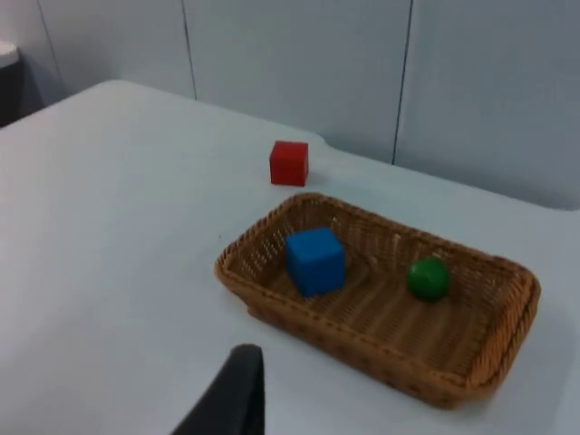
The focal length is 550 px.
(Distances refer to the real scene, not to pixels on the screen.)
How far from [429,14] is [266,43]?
0.268 meters

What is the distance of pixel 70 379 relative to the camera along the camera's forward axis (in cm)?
53.1

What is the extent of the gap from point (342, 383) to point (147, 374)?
0.186 metres

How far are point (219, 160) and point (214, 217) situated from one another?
149 millimetres

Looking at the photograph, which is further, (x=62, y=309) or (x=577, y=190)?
(x=577, y=190)

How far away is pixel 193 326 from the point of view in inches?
22.92

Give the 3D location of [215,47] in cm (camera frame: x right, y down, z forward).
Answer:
(-12.4, -31.4, 93.8)

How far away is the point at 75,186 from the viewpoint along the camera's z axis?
799 millimetres

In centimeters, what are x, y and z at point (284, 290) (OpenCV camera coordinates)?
(-0.5, 6.3, 60.4)

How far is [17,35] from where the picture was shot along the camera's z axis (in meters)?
1.206

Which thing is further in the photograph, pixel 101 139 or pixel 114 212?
pixel 101 139

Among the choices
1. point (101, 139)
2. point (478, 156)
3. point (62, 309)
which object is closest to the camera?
point (62, 309)

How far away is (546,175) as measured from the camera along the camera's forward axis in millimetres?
758

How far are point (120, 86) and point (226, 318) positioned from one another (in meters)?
0.673

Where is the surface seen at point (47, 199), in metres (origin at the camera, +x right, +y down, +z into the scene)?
(-0.335, -0.047, 0.772)

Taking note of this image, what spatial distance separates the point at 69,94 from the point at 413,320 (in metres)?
0.991

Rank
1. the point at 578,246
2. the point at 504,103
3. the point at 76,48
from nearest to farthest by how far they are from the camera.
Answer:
the point at 578,246
the point at 504,103
the point at 76,48

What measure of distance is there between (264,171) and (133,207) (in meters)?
0.198

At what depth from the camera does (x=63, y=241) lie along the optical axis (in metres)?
0.699

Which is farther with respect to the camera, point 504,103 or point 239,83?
point 239,83

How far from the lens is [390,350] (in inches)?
18.47

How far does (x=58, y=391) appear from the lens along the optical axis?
520mm

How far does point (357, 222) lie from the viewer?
638 millimetres
